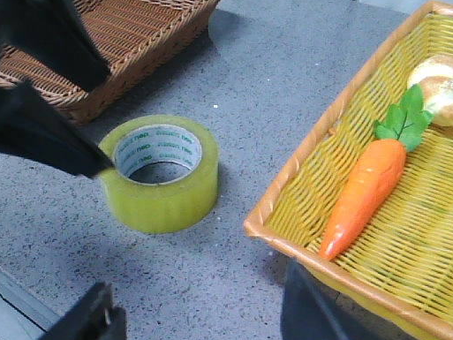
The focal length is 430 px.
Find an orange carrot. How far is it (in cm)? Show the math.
Location: (377, 170)
Edge pixels: (344, 188), (375, 208)
Span in the image = sqrt((375 - 344)^2 + (208 - 188)^2) = 37 px
True span: about 2.9 cm
Depth = focal length * true span / span in the image = 430 * 2.9 / 37 = 33.7 cm
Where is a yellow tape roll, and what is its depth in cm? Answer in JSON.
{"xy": [169, 206], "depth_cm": 36.4}
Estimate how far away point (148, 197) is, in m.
0.356
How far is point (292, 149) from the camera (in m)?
0.457
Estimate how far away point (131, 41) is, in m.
0.594
